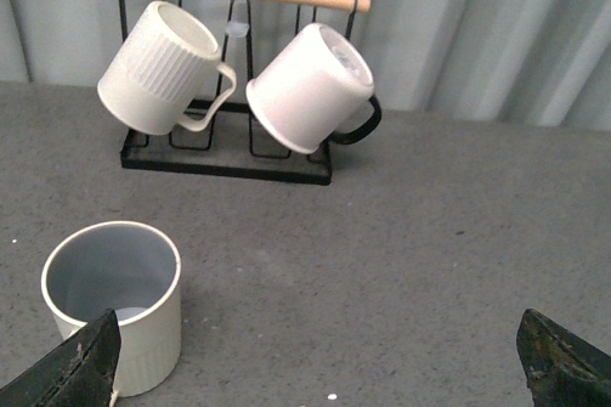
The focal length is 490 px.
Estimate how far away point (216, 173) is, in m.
0.516
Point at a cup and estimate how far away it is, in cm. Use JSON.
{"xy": [168, 55], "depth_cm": 40.6}
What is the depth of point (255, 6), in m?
0.502
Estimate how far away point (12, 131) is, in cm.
53.5
